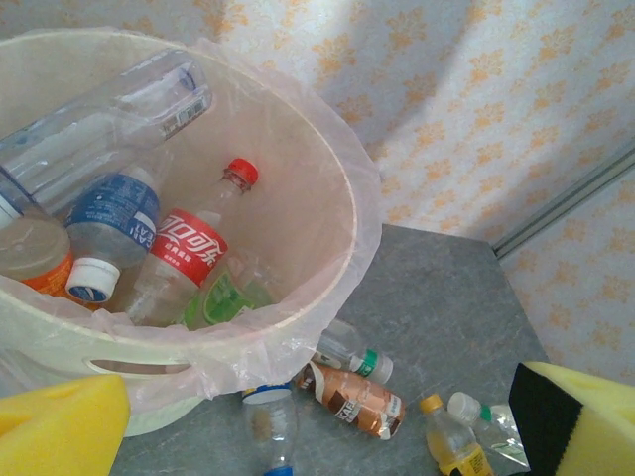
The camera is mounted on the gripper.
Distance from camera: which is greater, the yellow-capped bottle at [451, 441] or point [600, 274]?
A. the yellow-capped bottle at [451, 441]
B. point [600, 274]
B. point [600, 274]
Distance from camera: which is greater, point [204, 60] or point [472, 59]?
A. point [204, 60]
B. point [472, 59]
B. point [472, 59]
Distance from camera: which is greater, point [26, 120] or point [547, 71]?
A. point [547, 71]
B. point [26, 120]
A. point [547, 71]
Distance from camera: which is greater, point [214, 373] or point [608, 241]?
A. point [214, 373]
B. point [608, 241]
B. point [608, 241]
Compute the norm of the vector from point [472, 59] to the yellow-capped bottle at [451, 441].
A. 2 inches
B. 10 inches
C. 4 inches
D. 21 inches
D. 21 inches
